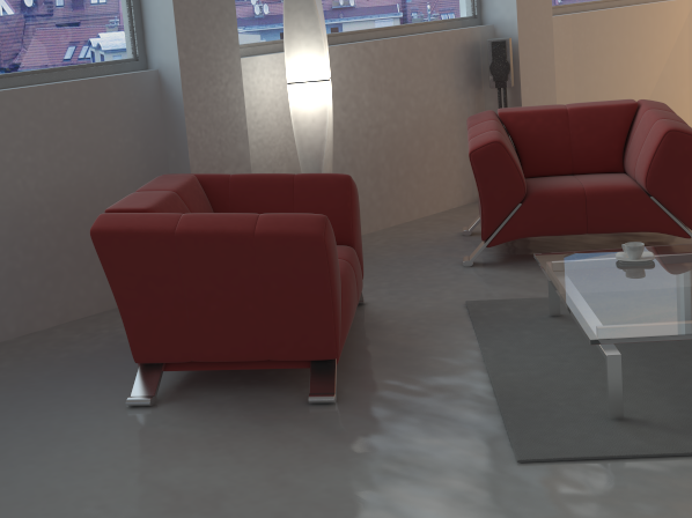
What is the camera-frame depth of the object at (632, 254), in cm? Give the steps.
Opposite edges: (616, 254), (654, 257)
True size across the view ~ 15.8 cm
Size in pixels = sqrt((654 - 616)**2 + (257 - 254)**2) = 38 px
Focal length ~ 1030 px
Depth = focal length * true size / size in pixels = 1030 * 15.8 / 38 = 428.3 cm
